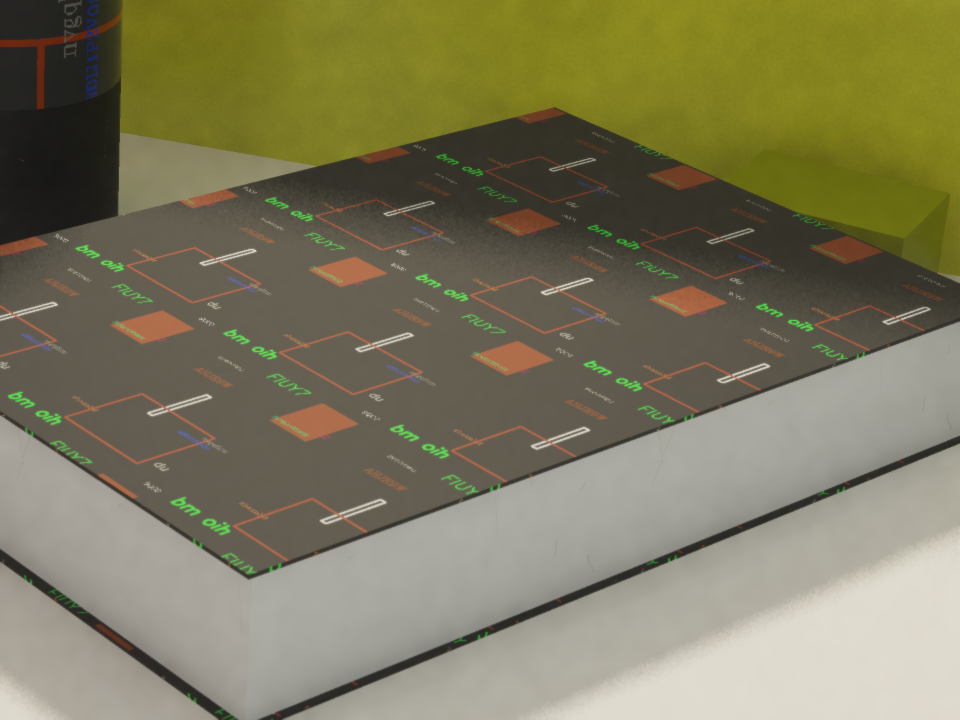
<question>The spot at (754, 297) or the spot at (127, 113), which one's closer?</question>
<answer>spot at (754, 297)</answer>
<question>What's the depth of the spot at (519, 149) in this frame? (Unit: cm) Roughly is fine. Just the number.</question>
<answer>70</answer>
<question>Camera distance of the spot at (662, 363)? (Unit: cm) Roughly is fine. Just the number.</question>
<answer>59</answer>
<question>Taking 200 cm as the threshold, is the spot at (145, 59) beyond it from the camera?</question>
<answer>No.</answer>
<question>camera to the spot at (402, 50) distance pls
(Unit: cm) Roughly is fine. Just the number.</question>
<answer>75</answer>
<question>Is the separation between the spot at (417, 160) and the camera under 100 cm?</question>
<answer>Yes.</answer>
